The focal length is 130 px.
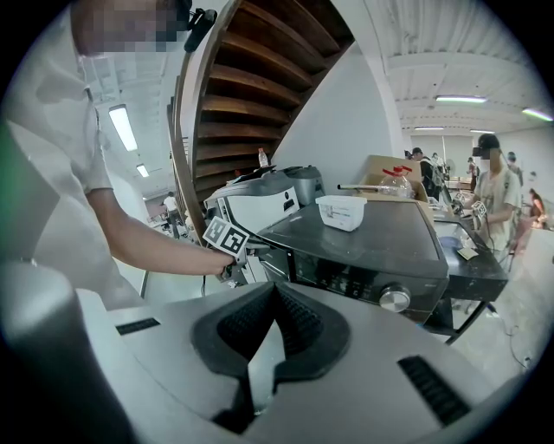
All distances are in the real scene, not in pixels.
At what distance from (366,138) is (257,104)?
1.246 metres

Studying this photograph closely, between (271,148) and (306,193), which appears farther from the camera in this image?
(271,148)

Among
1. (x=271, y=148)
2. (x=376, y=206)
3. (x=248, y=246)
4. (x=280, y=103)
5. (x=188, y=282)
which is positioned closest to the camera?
(x=248, y=246)

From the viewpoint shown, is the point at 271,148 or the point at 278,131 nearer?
the point at 278,131

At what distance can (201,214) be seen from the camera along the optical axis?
5.028 ft

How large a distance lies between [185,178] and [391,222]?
186.5 cm

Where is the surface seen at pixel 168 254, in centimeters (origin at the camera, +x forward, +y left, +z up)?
(22.7, 23.3, -7.2)

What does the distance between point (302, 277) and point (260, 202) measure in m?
0.495

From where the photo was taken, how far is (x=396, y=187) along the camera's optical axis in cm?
67.6

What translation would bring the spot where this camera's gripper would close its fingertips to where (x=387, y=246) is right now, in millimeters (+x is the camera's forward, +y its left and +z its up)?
(159, -278, -12)

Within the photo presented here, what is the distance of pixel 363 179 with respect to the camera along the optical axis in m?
1.091

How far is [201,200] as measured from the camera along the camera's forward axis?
174.9 centimetres

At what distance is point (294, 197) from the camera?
39.24 inches

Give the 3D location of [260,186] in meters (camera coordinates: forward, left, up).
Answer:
(0.759, 0.104, 0.200)

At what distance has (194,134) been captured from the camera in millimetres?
939

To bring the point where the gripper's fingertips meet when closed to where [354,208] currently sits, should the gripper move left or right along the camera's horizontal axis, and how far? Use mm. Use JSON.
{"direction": "right", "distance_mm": 226}

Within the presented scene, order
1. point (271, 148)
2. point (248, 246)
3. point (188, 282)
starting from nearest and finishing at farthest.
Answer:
point (248, 246), point (188, 282), point (271, 148)

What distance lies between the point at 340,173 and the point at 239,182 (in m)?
1.273

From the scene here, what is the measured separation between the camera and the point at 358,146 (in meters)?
1.224

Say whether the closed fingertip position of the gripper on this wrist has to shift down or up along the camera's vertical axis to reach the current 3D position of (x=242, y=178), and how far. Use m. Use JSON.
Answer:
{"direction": "up", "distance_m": 0.341}

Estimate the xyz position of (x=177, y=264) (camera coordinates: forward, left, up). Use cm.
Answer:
(24.0, 22.2, -9.6)

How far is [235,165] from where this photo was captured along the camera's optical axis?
1.785 metres

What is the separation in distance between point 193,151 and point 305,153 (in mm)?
1363

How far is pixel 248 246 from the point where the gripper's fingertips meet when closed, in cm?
24.8

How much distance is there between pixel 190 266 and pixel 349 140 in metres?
1.756

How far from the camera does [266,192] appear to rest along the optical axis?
758mm

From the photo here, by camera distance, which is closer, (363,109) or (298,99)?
(363,109)
